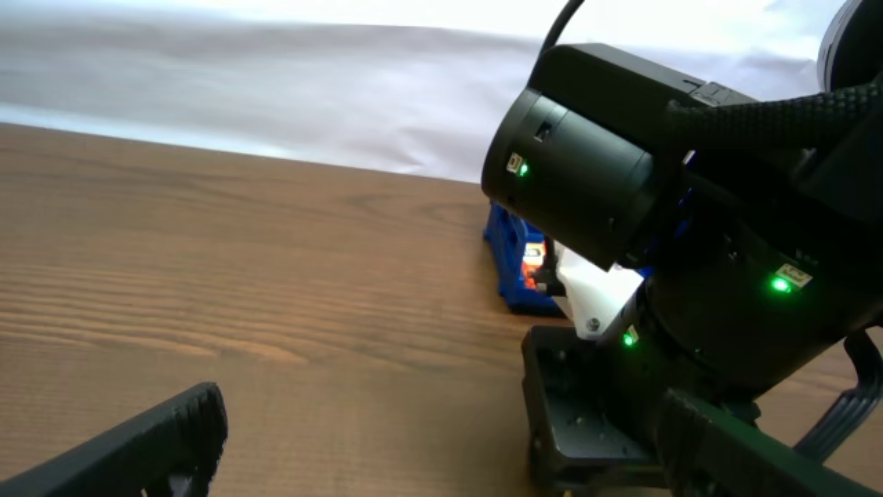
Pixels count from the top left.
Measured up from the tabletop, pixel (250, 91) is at 8.6 cm.
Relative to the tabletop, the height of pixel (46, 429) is 0.0 cm.
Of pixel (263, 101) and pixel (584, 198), pixel (584, 198) is higher.
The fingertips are 16.6 cm off the tabletop.
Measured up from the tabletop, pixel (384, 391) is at 0.0 cm.
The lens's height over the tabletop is 24.7 cm.
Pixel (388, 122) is 7.2 cm above the tabletop.
